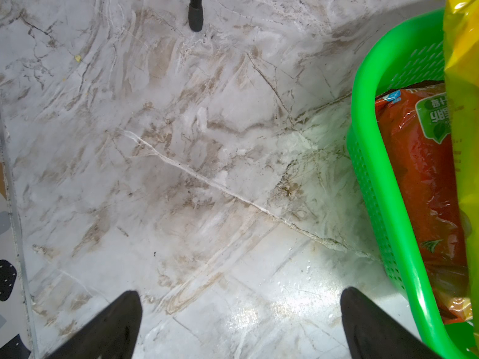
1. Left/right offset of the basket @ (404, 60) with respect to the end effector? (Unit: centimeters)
Right: 13.4 cm.
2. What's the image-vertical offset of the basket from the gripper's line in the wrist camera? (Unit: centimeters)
Up: 9.5 cm.
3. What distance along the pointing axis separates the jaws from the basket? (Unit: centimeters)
13.0 cm.
